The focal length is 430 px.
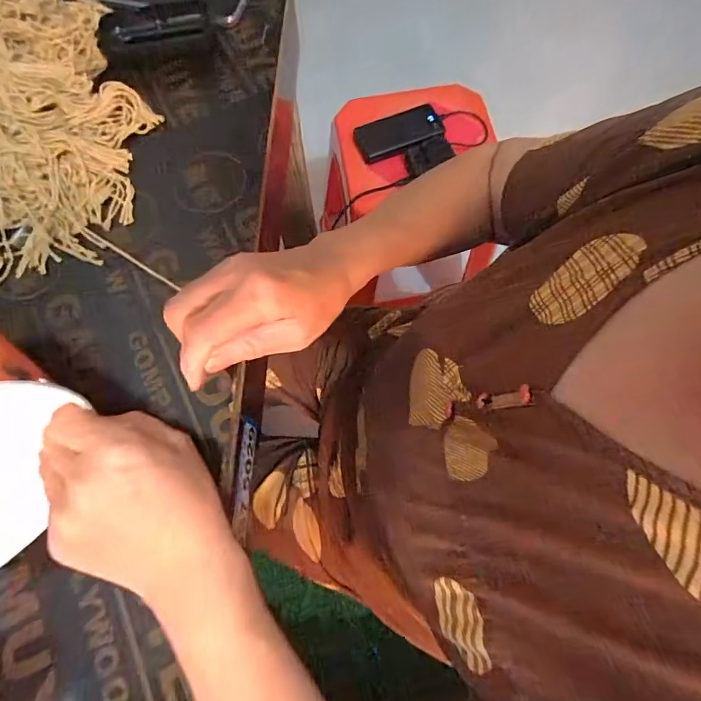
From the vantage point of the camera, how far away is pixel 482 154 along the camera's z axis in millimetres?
381

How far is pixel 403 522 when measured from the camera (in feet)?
0.91

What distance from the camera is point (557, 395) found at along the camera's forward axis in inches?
8.42

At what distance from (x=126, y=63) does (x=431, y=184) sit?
1.032ft

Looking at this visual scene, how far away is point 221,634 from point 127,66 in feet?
1.53

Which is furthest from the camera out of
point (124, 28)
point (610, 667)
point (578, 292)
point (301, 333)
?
point (124, 28)

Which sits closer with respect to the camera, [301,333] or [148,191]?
[301,333]

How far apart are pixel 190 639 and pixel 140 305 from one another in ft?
0.72

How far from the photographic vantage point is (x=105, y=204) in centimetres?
35.4

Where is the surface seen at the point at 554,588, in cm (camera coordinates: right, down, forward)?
(7.9, 9.1, 18.5)

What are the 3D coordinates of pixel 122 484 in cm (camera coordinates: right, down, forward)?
(-11.8, 6.8, 22.4)

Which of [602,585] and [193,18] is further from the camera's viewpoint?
[193,18]

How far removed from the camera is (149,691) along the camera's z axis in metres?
0.27

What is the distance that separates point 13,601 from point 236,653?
0.16 metres

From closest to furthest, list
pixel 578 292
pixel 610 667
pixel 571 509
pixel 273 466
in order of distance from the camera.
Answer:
pixel 610 667
pixel 571 509
pixel 578 292
pixel 273 466

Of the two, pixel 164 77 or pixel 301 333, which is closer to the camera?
pixel 301 333

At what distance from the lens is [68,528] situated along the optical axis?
8.75 inches

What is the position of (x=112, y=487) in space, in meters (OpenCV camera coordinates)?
(-0.123, 0.069, 0.223)

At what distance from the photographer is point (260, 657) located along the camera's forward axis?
23.8 centimetres

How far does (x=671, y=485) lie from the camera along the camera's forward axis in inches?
6.35

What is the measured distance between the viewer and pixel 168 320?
249 mm

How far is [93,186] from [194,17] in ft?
0.68

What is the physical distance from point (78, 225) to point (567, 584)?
0.40 m
